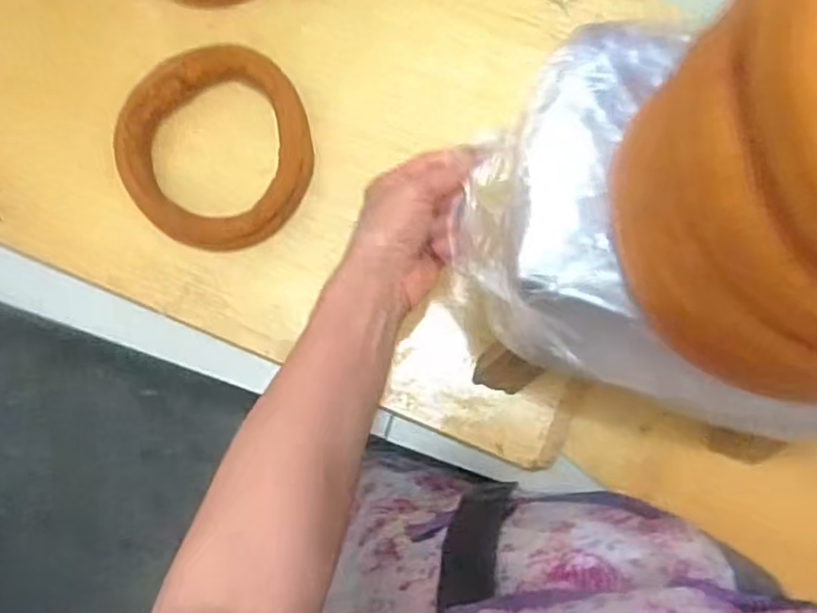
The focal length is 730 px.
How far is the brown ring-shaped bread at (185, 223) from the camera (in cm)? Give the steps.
Edges: (217, 44), (217, 253)
Actual span ~ 17.1 cm
Span in the image = 253 - 44 = 209 px
Depth = focal length * actual span / span in the image = 730 * 17.1 / 209 = 59.7 cm
